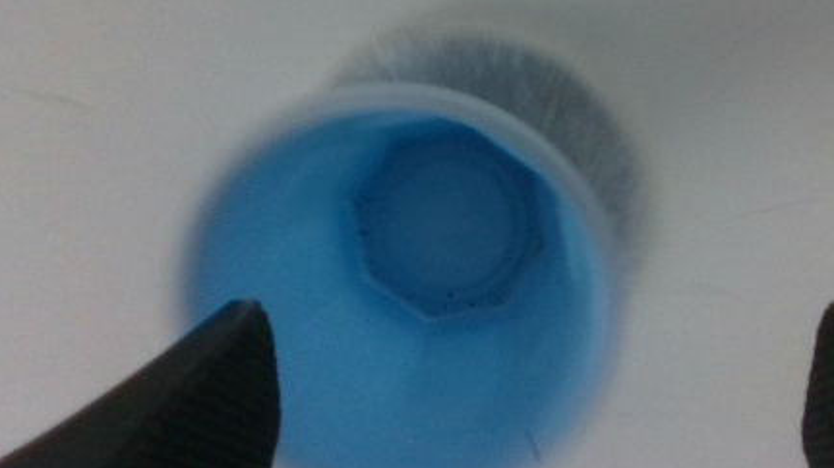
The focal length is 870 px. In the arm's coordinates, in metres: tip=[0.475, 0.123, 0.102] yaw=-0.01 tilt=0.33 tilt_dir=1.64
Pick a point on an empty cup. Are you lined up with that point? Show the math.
Empty cup: pixel (446, 258)
Where the gripper would land: (528, 269)
Gap right in the picture ≈ -0.020 m
Gap up in the picture ≈ 0.003 m
Picture right, in the arm's axes = (cos(yaw), sin(yaw)) = (cos(-0.01), sin(-0.01)) = (1.000, -0.010)
Picture up, in the arm's axes = (-sin(yaw), cos(yaw)) = (0.010, 1.000)
Move = gap right · picture right + gap up · picture up = -0.020 · (1.000, -0.010) + 0.003 · (0.010, 1.000) = (-0.020, 0.003) m
Goal = tip + move = (0.475, 0.123) + (-0.020, 0.003) = (0.455, 0.126) m
Distance to move = √((-0.020)² + 0.003²) = 0.02022 m
Lined up (within 0.02 m)? 0.02022 ≥ 0.02, so no
